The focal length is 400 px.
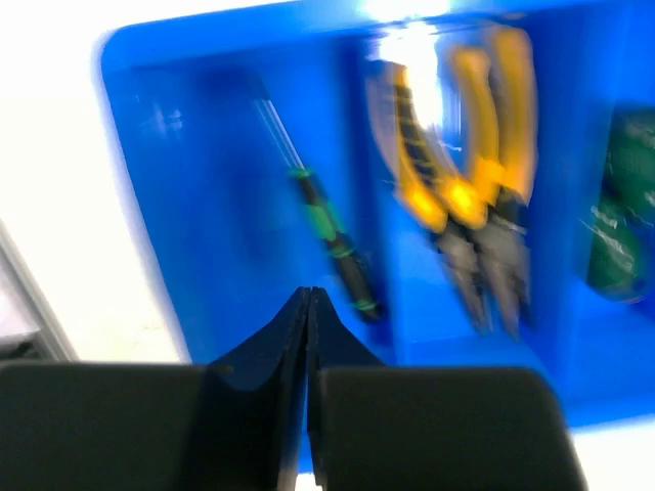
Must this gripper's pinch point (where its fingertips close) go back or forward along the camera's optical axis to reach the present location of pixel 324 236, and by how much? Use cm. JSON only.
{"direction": "forward", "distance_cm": 7.5}

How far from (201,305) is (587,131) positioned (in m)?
0.172

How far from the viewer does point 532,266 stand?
219mm

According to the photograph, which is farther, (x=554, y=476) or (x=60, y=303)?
(x=60, y=303)

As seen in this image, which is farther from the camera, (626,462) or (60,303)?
(626,462)

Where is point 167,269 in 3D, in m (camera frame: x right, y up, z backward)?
(-0.059, -0.006, -0.146)

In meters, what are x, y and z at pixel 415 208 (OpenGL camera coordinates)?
(0.044, 0.022, -0.203)

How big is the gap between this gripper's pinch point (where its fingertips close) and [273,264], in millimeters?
89

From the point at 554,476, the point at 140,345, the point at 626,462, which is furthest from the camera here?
the point at 626,462

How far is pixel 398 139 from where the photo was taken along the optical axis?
19.0 centimetres

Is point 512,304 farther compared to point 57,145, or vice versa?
point 512,304

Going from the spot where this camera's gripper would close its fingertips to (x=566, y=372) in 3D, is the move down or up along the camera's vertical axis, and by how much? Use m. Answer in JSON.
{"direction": "down", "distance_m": 0.046}

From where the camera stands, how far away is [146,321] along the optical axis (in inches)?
9.86

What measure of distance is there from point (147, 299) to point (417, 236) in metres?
0.166

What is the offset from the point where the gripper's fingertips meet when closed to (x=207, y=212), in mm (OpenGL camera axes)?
(-51, 35, -40)

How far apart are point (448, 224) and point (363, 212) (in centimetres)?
4.6

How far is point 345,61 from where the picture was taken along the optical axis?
0.191 m

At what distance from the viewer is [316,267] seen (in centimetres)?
23.7

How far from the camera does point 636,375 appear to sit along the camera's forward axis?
19.4 cm

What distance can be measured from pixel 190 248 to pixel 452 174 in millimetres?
135

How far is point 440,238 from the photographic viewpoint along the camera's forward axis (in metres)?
0.226

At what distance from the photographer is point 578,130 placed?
0.544ft

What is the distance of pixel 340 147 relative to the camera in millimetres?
208

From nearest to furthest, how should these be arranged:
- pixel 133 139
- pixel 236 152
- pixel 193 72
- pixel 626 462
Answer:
pixel 133 139 → pixel 193 72 → pixel 236 152 → pixel 626 462

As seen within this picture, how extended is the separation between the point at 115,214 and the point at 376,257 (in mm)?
149

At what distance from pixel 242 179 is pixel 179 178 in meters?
0.061

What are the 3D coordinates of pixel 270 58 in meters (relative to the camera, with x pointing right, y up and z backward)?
(-0.027, 0.092, -0.189)
